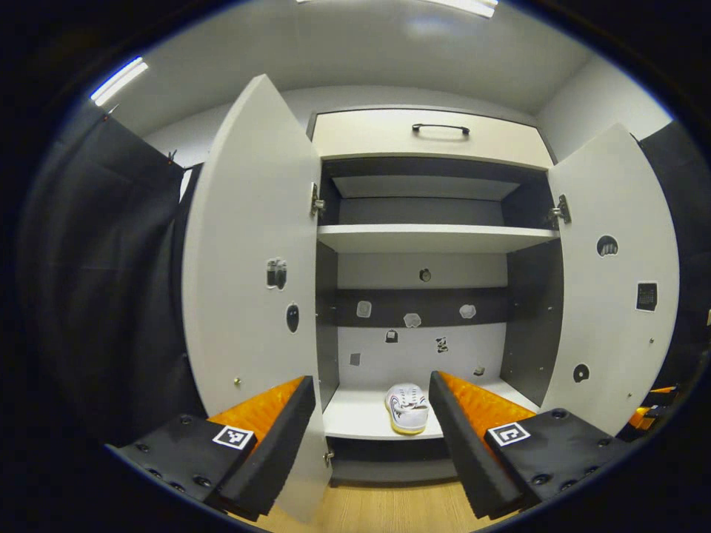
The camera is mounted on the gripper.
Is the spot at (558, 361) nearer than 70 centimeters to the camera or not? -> Yes.
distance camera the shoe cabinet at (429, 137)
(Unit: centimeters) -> Approximately 40.9 centimeters.
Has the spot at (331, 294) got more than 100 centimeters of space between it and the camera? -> No.
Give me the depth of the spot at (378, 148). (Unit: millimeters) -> Approximately 422 millimeters.
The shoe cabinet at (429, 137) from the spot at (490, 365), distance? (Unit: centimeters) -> Approximately 73.3 centimeters.
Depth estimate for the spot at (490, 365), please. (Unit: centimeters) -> Approximately 58.9 centimeters.
